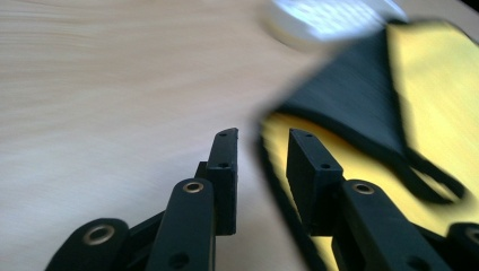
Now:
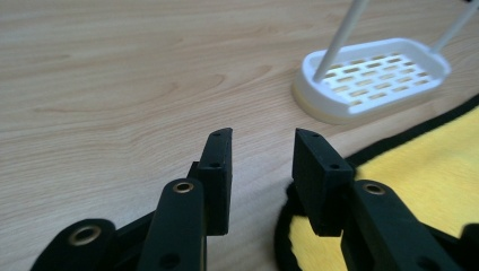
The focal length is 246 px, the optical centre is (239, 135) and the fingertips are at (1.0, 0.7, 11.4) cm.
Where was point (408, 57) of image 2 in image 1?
[363, 1]
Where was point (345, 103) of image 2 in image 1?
[306, 21]
